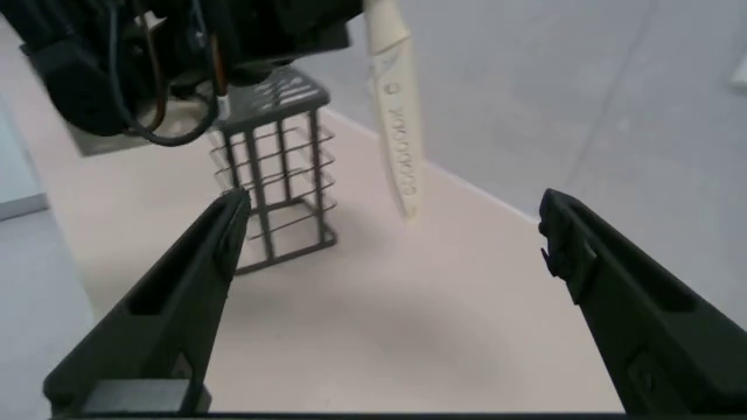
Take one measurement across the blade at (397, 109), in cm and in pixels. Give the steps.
Physical span ≈ 2.4 cm
Edge pixels: (376, 111), (418, 108)
Apparent span = √((418 − 376)² + (111 − 108)²) = 42 px
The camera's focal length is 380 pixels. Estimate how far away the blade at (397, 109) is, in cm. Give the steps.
Distance = focal length × physical span ÷ apparent span = 380 × 2.4 ÷ 42 = 21.7 cm
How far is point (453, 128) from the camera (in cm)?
71.7
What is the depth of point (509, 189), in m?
0.67
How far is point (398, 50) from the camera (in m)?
0.20
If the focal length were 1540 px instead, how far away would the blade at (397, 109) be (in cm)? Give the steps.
Distance = focal length × physical span ÷ apparent span = 1540 × 2.4 ÷ 42 = 88.0 cm
